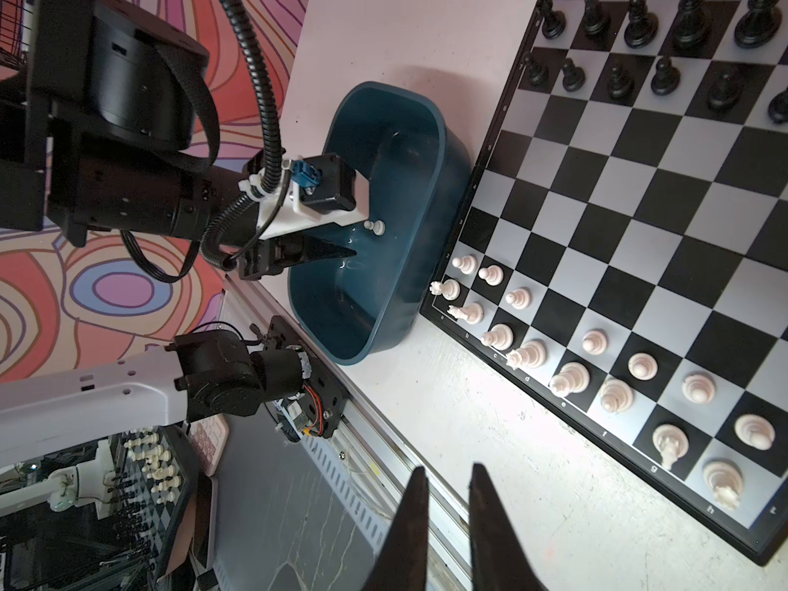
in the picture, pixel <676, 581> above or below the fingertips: below
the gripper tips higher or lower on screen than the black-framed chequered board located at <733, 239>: lower
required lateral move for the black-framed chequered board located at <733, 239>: right
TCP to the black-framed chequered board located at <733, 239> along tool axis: 4.9 inches
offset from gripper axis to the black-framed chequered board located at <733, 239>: right: 6.8 inches, then up: 1.1 inches
